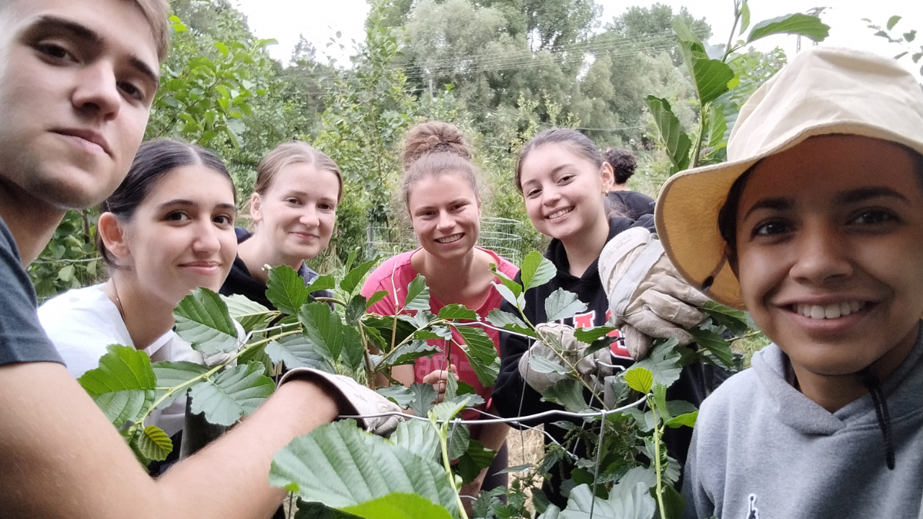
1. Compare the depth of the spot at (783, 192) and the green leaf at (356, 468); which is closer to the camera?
The green leaf at (356, 468)
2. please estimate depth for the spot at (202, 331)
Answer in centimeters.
Around 61.3 cm
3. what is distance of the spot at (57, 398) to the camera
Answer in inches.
Around 18.9 in
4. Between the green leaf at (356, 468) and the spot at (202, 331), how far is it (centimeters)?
Around 26.5 cm
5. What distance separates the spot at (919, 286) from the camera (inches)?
Around 21.0 in
